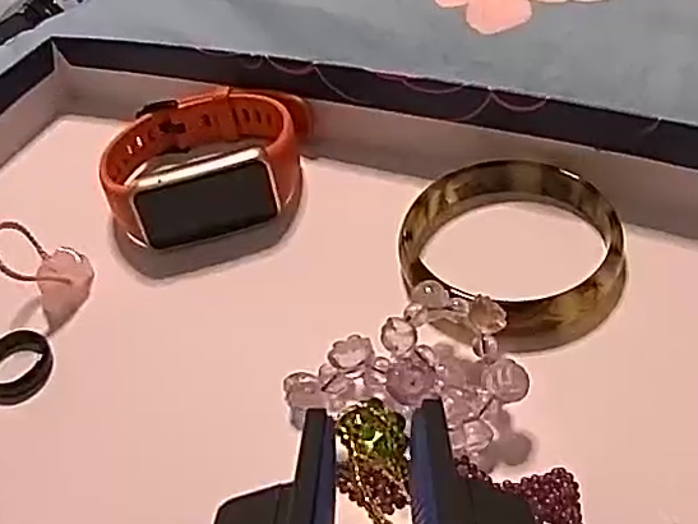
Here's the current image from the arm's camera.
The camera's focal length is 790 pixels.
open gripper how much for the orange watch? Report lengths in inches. 2.4
